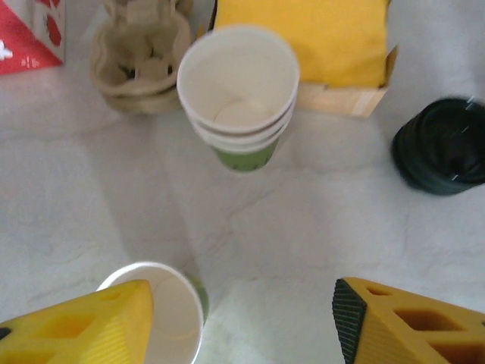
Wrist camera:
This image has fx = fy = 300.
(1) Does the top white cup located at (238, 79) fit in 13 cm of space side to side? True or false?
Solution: true
